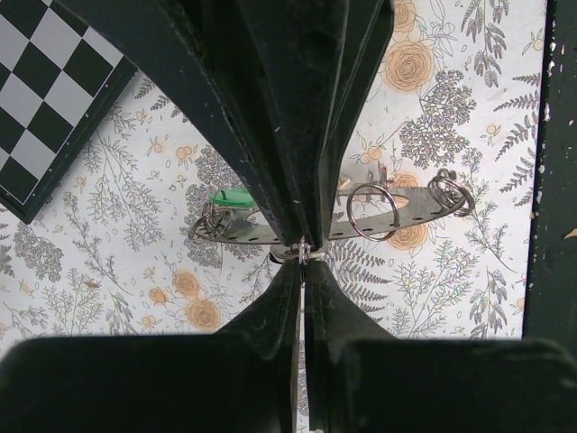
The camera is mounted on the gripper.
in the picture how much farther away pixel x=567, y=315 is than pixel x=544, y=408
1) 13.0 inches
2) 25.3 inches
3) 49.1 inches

1

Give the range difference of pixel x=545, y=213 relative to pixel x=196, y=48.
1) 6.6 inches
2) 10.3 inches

2

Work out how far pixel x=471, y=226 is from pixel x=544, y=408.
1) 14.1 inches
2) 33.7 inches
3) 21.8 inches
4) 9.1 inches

1

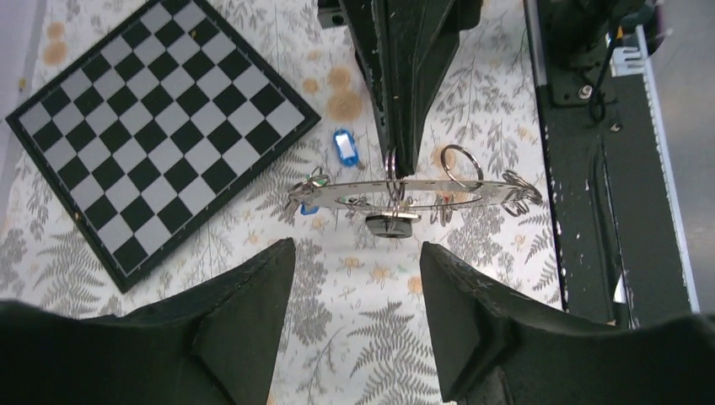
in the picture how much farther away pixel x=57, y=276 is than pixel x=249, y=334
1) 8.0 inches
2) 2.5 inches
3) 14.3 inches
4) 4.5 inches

3

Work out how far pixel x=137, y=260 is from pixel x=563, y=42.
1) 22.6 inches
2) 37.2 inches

1

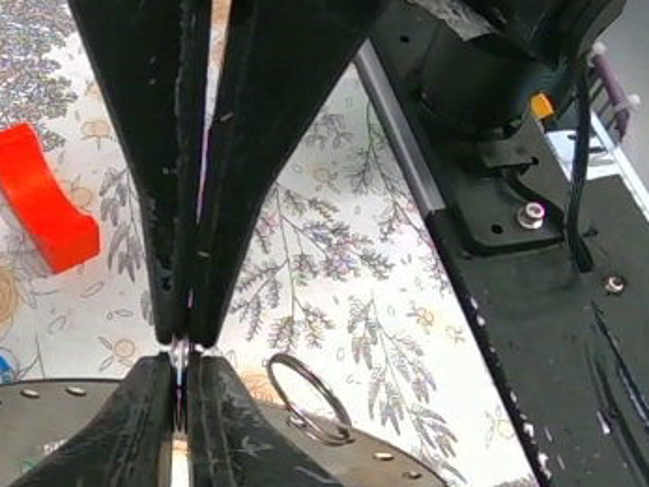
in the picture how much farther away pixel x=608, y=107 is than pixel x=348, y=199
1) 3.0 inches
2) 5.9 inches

1

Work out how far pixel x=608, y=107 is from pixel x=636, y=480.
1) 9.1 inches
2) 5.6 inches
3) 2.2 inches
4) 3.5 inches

1

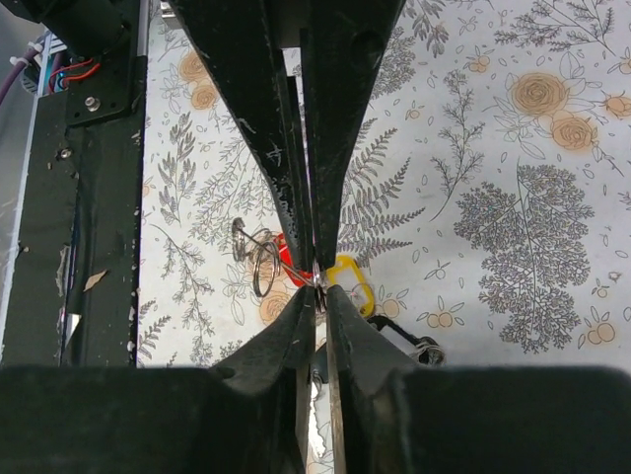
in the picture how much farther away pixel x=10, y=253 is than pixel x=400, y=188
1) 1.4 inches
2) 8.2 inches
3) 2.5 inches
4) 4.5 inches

3

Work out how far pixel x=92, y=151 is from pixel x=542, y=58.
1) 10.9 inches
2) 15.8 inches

2

